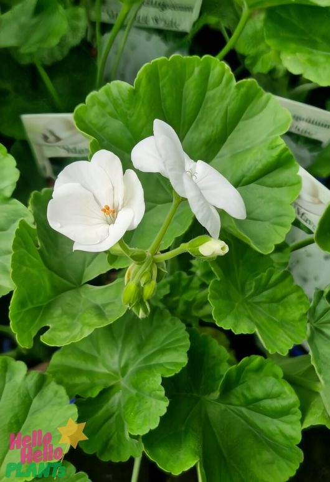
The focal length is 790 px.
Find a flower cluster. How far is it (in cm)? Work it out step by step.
Location: (122, 197)
Endpoints: (49, 205), (226, 180)
Size in pixels = sqrt((226 - 49)**2 + (205 - 180)**2) = 179 px
Actual size ~ 7.2 cm
Depth = focal length * actual size / size in pixels = 790 * 7.2 / 179 = 31.8 cm
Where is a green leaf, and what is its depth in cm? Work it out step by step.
Location: (205, 136)
Endpoints: (114, 81), (297, 193)
Size in pixels = sqrt((297 - 114)**2 + (193 - 81)**2) = 215 px
Actual size ~ 10.4 cm
Depth = focal length * actual size / size in pixels = 790 * 10.4 / 215 = 38.2 cm
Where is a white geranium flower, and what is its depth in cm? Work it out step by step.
Location: (188, 177)
Endpoints: (144, 139), (243, 218)
Size in pixels = sqrt((243 - 144)**2 + (218 - 139)**2) = 127 px
Actual size ~ 5.1 cm
Depth = focal length * actual size / size in pixels = 790 * 5.1 / 127 = 31.7 cm
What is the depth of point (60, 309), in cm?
37.0
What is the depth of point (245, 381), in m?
0.380
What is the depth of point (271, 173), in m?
0.382
